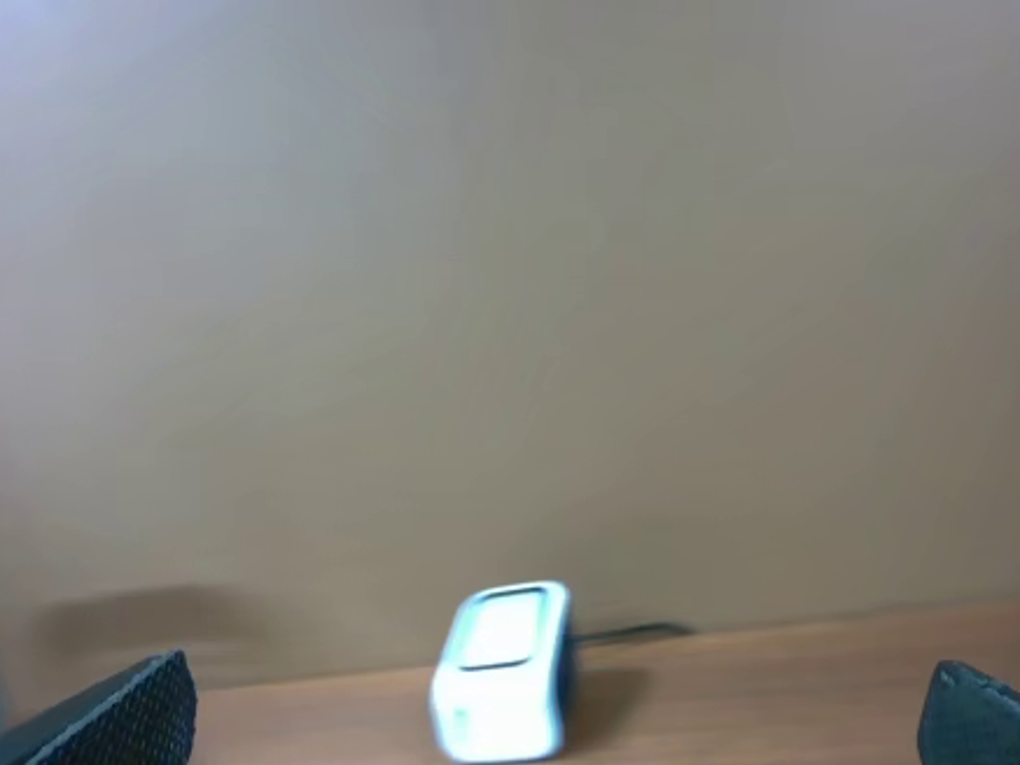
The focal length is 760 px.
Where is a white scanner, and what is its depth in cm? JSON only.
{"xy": [505, 672], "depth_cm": 54.4}
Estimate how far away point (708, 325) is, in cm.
59.8
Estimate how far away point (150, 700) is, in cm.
8.5
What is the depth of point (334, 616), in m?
0.760
